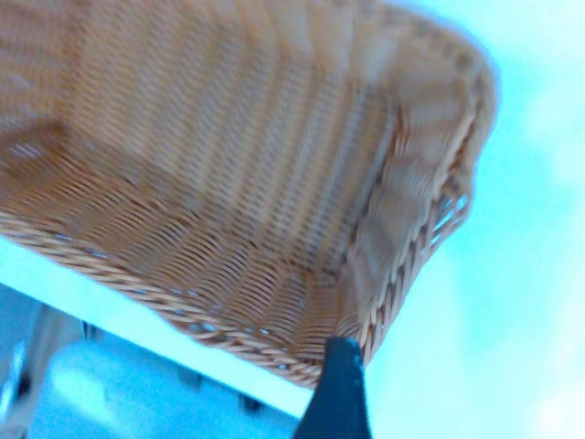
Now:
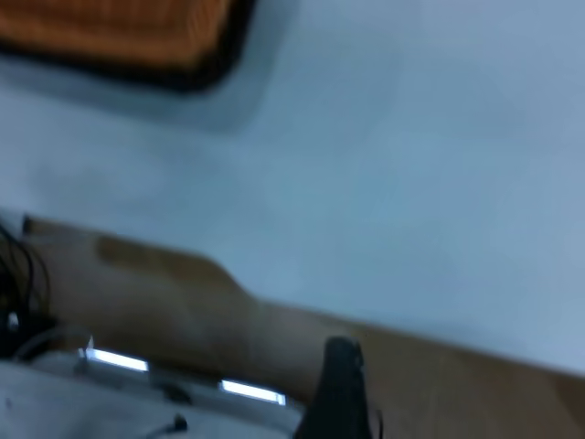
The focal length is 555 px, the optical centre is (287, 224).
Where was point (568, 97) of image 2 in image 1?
out of view
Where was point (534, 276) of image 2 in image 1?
out of view
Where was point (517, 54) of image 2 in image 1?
out of view
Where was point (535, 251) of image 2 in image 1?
out of view
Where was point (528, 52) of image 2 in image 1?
out of view
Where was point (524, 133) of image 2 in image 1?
out of view
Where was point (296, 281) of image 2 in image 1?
out of view
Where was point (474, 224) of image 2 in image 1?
out of view
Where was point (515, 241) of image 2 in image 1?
out of view
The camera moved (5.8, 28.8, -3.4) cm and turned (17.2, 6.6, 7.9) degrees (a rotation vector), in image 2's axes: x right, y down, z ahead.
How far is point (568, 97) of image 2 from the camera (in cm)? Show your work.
Match in image 1: out of view, so can't triangulate
Depth ~ 43.8 cm
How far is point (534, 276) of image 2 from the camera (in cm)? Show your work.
Match in image 1: out of view, so can't triangulate
Depth ~ 42.5 cm
